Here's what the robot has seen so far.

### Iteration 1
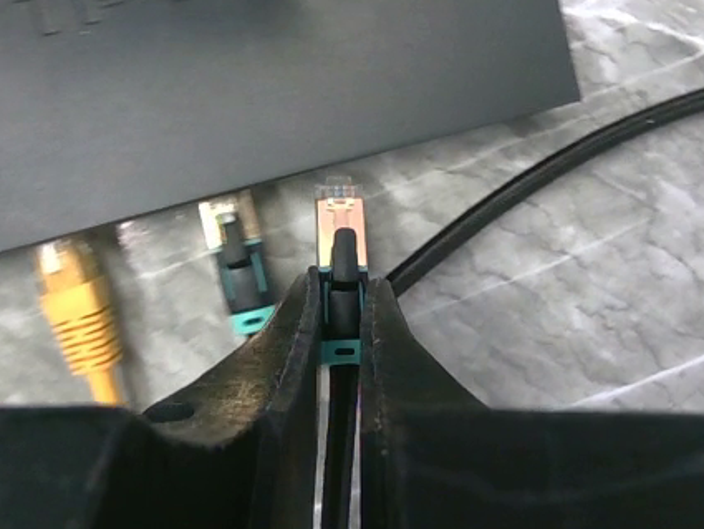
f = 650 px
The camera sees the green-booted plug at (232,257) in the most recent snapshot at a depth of 0.154 metres.
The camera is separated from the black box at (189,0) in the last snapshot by 0.141 metres.

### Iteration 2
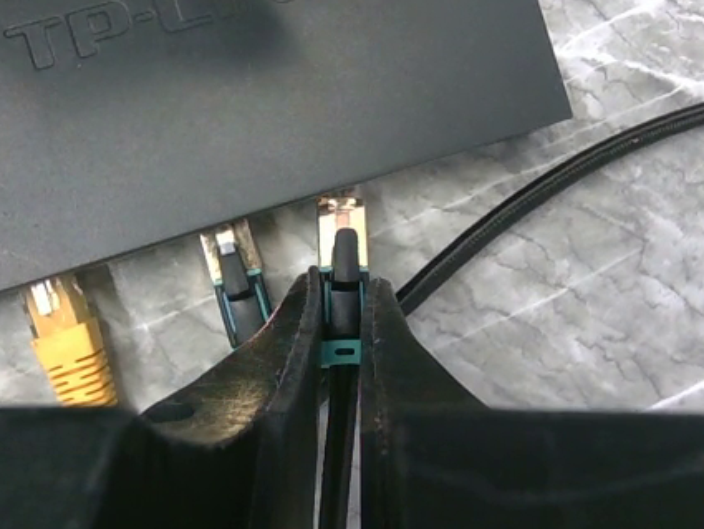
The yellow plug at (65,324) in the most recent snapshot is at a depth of 0.151 metres.
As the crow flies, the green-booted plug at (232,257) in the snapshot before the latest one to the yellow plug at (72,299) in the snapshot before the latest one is 0.041 metres.
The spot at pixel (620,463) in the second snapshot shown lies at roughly 0.033 metres from the camera.
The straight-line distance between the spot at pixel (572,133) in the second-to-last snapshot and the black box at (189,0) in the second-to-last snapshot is 0.103 metres.
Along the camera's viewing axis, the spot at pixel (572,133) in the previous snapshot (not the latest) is 0.171 metres out.
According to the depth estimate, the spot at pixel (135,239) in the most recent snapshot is 0.144 metres from the camera.
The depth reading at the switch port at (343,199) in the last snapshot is 0.153 metres.
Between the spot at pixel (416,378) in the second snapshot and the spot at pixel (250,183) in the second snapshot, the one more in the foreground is the spot at pixel (416,378) in the second snapshot.
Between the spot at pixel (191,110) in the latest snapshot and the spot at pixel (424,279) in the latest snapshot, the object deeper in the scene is the spot at pixel (424,279) in the latest snapshot.
